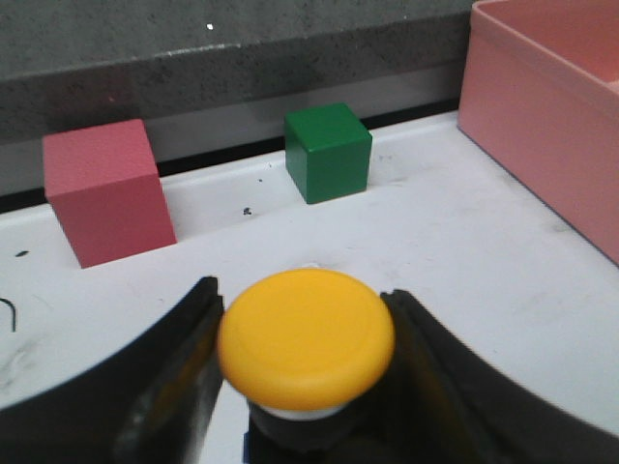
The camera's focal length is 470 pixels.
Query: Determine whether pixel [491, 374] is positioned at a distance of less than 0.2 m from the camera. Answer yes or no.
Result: Yes.
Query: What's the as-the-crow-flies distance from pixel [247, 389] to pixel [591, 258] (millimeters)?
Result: It's about 296 mm.
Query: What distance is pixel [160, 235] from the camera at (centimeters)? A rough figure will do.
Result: 31 cm.
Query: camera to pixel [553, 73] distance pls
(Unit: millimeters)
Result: Pixel [553, 73] sits about 303 mm away.
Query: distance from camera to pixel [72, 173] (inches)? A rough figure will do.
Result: 11 in or so.
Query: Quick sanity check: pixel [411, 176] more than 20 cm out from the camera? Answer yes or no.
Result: Yes.
